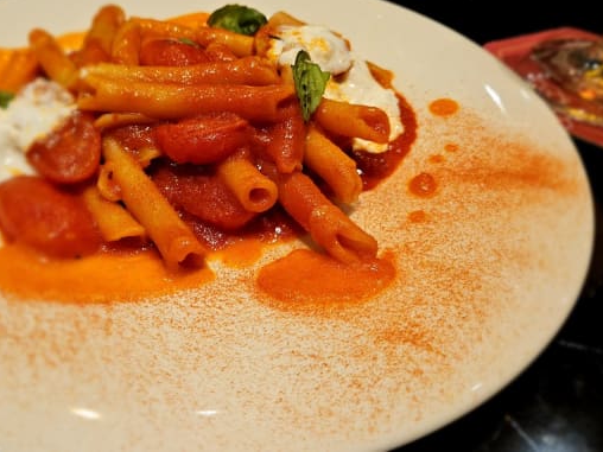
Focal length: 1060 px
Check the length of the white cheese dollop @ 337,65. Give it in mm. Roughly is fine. 59
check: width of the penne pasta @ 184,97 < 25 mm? Yes
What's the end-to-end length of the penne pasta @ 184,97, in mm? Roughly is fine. 71
